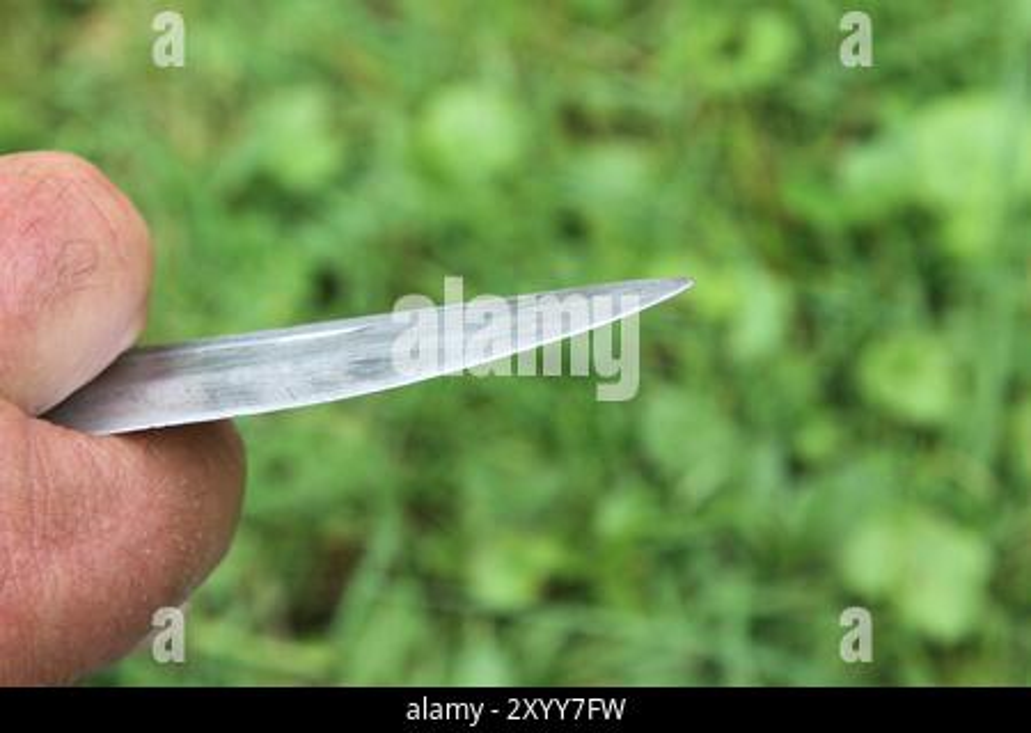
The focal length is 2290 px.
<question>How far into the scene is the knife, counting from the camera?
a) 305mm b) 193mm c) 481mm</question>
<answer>b) 193mm</answer>
